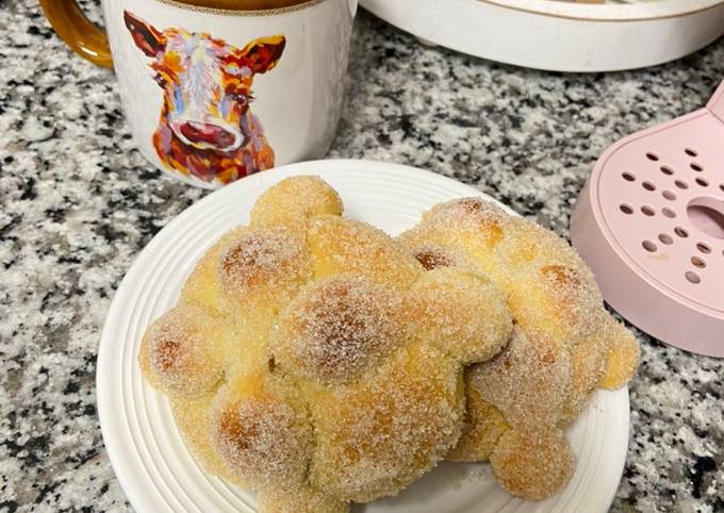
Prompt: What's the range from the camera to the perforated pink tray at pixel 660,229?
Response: 453 mm

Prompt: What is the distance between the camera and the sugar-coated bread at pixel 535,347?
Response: 365 mm

